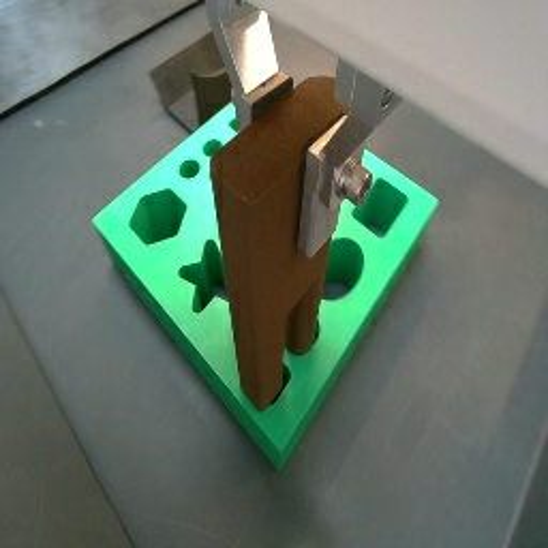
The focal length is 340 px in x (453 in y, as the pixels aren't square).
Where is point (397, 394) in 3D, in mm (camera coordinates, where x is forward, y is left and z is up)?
(287, -111, -77)

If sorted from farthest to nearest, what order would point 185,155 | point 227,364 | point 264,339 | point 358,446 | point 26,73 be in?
1. point 26,73
2. point 185,155
3. point 358,446
4. point 227,364
5. point 264,339

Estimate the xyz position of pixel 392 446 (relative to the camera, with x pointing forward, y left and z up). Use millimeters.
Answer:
(269, -101, -103)

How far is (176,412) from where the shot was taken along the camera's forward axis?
281 millimetres

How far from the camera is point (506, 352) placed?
0.304 meters

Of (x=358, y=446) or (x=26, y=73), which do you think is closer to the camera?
(x=358, y=446)

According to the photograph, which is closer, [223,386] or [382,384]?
[223,386]

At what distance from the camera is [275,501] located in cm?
25.2

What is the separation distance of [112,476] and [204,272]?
0.142 meters

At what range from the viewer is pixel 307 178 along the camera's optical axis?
0.123 metres

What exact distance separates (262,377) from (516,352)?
25.6 cm

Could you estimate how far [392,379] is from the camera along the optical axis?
0.293 metres

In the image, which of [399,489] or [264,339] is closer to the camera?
[264,339]

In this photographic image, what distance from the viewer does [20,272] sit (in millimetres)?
343

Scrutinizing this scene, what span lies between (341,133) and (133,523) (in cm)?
25.0

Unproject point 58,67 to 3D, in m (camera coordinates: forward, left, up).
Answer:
(0.482, 0.303, 0.228)

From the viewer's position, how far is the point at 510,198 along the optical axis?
38.9cm

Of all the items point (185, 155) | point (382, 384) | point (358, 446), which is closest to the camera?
point (358, 446)

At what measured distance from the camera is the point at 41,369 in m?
0.298

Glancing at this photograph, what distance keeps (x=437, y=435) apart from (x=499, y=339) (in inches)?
3.99

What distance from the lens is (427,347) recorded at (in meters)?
0.306

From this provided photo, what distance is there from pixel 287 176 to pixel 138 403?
22.9cm

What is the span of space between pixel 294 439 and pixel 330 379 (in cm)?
4.4
